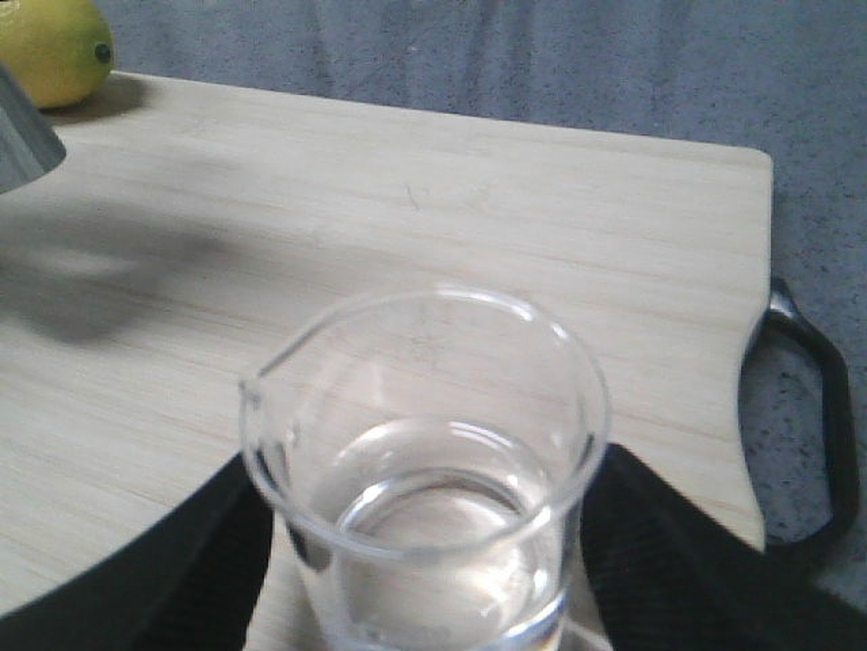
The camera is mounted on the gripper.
If a sheet slid horizontally across the camera's lens and covered the lemon at pixel (56, 41) before the dark handle at pixel (805, 552), which side did it come in from, left or right? Answer in JSON.

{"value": "left"}

Moving sideways, through which edge could the lemon at pixel (56, 41) leave the frame only after the longer trip: right or left? Answer in JSON.

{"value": "right"}

If the dark handle at pixel (805, 552) were put where the lemon at pixel (56, 41) is and the lemon at pixel (56, 41) where the dark handle at pixel (805, 552) is, would the lemon at pixel (56, 41) be moving away from the camera? Answer in JSON.

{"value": "no"}

Are both of these false from the camera's view: 'the dark handle at pixel (805, 552) is left of the gripper' and 'the gripper is right of the dark handle at pixel (805, 552)'? Answer in JSON.

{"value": "yes"}

